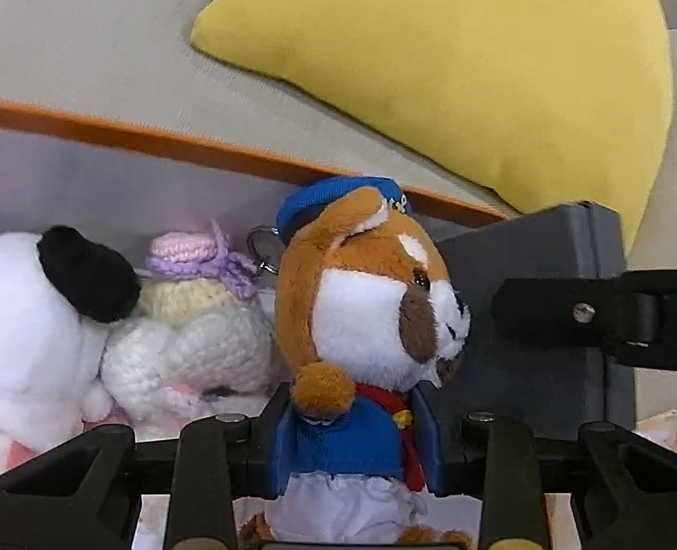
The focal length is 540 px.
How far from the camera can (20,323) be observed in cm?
14.7

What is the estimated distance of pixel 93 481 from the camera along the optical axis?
7.4 cm

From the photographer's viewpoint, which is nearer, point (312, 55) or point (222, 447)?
point (222, 447)

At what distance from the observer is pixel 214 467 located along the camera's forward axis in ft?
0.278

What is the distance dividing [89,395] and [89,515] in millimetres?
123

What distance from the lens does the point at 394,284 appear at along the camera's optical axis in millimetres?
132

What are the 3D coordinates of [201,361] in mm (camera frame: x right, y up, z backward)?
(-48, -30, -179)

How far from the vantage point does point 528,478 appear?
7.9 cm

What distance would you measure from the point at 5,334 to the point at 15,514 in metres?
0.104

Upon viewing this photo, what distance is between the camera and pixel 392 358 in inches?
5.16

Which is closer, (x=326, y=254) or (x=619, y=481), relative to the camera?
(x=619, y=481)

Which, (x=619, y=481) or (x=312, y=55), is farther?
(x=312, y=55)

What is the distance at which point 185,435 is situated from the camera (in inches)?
3.77

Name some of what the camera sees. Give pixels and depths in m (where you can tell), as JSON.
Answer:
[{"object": "black ear", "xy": [89, 275], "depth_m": 0.157}, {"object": "fox plush", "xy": [364, 320], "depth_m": 0.130}, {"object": "orange box", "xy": [155, 139]}]

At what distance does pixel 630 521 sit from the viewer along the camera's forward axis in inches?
2.35

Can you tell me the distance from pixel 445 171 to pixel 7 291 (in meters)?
0.326

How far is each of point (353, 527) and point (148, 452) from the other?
2.46 inches

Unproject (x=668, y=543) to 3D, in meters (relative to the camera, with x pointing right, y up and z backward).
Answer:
(0.042, -0.035, -0.053)
